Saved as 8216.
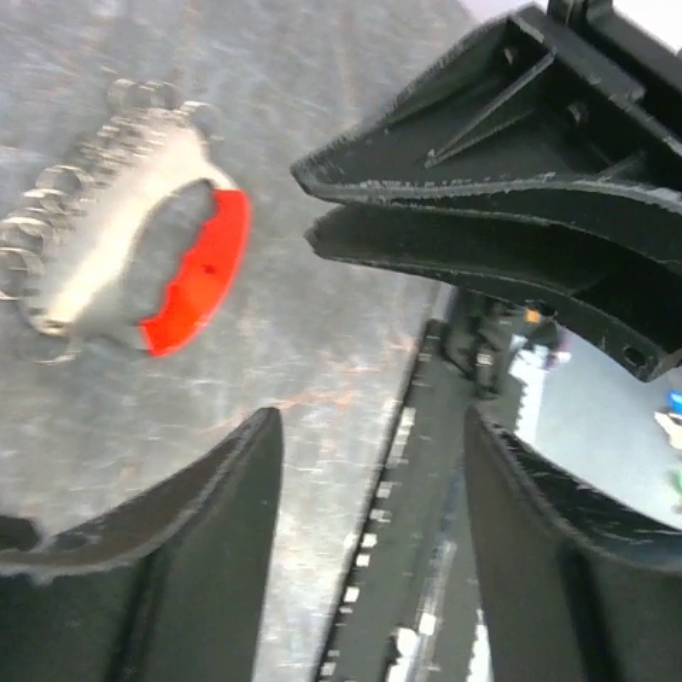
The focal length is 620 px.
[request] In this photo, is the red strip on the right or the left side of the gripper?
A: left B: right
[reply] A
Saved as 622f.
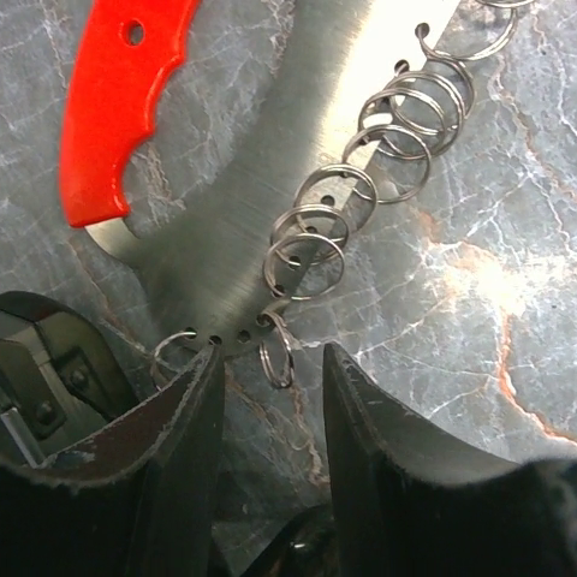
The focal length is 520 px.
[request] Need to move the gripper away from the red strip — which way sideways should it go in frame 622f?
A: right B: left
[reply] A
